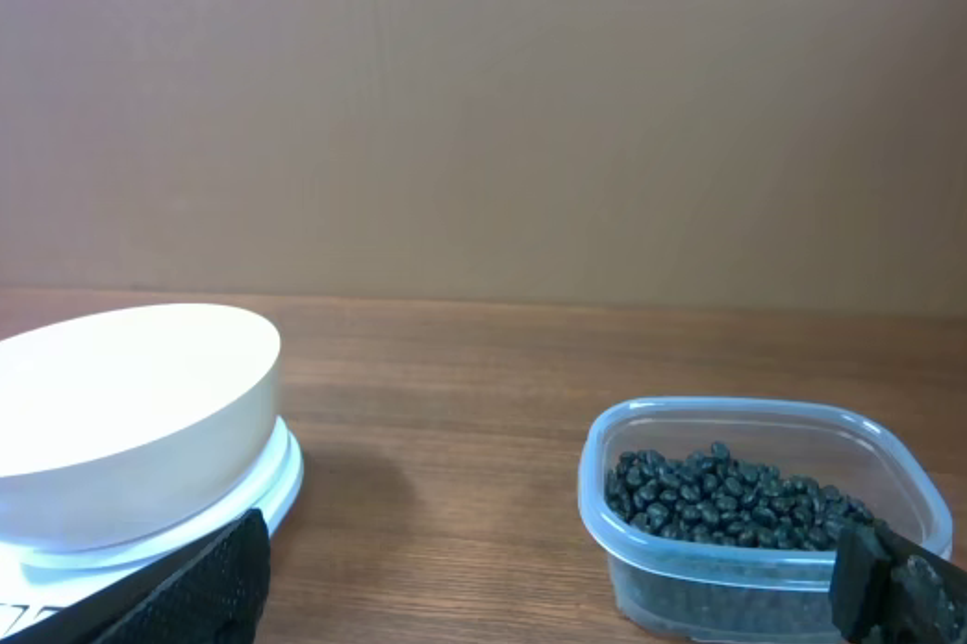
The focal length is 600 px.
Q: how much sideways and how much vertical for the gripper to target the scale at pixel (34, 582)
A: Correction is 25.0 centimeters to the left and 15.3 centimeters down.
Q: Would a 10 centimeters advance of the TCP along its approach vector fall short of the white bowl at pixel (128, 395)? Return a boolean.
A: True
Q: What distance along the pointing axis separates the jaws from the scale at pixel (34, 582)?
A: 13.3 centimeters forward.
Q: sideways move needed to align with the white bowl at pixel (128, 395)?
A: Best guess: 26.6 centimeters to the left.
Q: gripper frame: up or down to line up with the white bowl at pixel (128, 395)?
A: In gripper coordinates, the vertical direction toward the white bowl at pixel (128, 395) is down.
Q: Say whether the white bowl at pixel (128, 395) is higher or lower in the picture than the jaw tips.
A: In the picture, the white bowl at pixel (128, 395) appears higher than the jaw tips.
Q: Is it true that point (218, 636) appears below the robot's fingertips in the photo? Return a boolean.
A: True.
